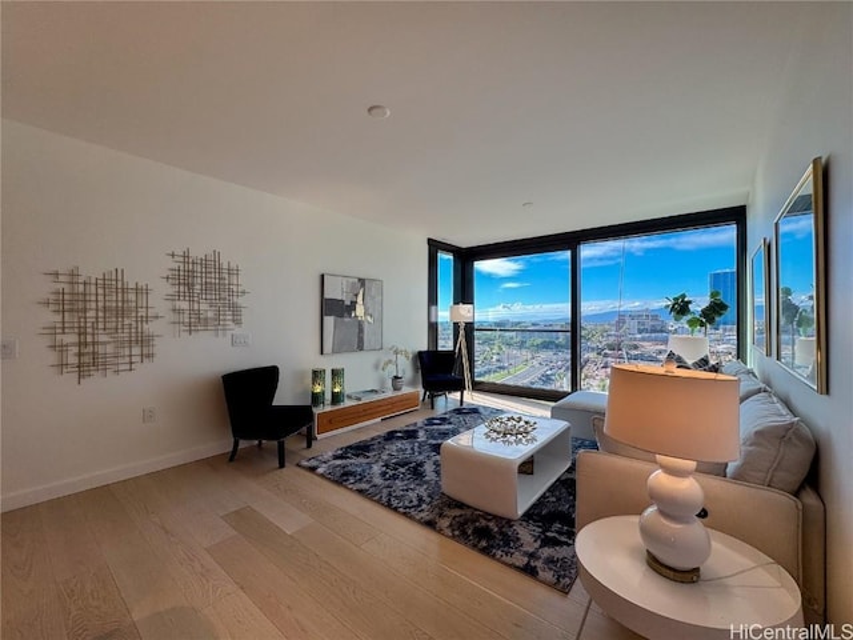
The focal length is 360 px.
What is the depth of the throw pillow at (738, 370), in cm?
320.1
